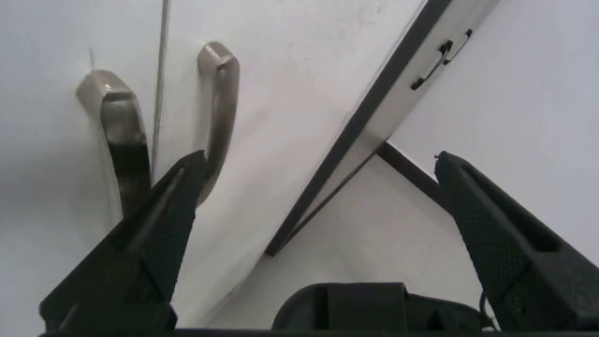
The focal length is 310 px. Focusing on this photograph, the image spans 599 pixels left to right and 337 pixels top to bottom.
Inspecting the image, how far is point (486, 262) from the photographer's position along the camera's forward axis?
96 mm

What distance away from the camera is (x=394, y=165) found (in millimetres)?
1363

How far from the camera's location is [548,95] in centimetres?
96.0

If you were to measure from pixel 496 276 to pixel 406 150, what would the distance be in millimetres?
1280

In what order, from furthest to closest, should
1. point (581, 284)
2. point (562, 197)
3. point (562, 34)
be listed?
1. point (562, 197)
2. point (562, 34)
3. point (581, 284)

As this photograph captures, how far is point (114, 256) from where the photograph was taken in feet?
0.25

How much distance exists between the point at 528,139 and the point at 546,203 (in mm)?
266

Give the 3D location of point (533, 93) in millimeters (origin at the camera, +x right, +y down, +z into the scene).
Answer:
(772, -264, 977)

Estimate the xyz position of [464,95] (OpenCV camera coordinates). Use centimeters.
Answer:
(60.5, -28.0, 108.4)

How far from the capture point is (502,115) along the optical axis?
1.05m

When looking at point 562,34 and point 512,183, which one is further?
point 512,183

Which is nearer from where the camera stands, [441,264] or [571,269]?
[571,269]

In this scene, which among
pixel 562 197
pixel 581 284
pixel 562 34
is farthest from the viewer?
pixel 562 197

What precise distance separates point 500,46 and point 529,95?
191 mm

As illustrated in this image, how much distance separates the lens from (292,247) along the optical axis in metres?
0.94

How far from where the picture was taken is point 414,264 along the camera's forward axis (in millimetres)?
1108

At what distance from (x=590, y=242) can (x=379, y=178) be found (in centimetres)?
77.9

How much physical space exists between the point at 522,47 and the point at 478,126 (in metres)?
0.28

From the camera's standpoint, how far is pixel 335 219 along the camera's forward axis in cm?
108.3

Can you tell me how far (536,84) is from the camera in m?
0.96

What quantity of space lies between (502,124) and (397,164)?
0.42m

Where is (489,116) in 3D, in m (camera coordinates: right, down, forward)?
(0.690, -0.205, 1.072)

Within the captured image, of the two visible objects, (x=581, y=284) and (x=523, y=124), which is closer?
(x=581, y=284)
